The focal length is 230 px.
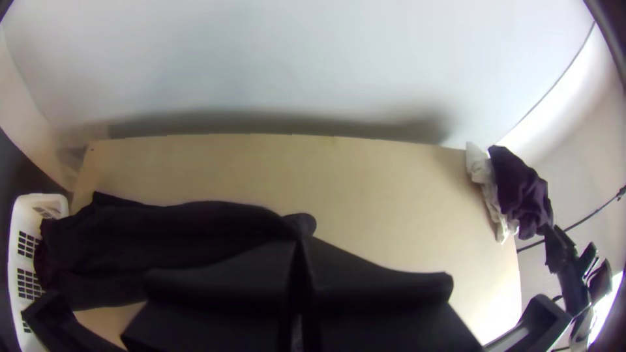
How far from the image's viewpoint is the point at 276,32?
1.203ft

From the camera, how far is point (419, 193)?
460 mm

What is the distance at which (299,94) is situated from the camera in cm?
52.5

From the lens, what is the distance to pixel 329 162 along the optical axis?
45.7 cm

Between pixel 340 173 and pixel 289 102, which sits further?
pixel 289 102

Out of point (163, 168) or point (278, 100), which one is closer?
point (163, 168)

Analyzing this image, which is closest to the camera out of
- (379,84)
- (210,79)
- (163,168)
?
(163,168)

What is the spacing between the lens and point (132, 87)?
41.2cm

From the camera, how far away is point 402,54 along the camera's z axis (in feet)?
1.360

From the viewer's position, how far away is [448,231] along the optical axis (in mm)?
427

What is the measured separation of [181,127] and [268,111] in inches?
10.22

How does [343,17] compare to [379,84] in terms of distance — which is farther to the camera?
[379,84]

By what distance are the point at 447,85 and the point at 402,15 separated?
0.900 ft

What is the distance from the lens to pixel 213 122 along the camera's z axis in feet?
1.898

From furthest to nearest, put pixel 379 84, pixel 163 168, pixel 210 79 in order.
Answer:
1. pixel 379 84
2. pixel 210 79
3. pixel 163 168

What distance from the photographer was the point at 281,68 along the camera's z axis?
450 mm

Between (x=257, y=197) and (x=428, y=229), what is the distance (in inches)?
14.34

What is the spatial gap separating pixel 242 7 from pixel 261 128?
1.174ft

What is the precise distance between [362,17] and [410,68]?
0.193 m

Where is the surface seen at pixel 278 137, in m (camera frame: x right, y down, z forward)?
(-0.039, -0.091, 0.466)

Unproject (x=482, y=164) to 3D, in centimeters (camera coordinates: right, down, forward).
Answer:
(52.3, -4.4, 47.3)

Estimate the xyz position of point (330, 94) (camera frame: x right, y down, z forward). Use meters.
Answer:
(0.084, -0.214, 0.531)

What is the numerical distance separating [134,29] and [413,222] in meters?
0.707
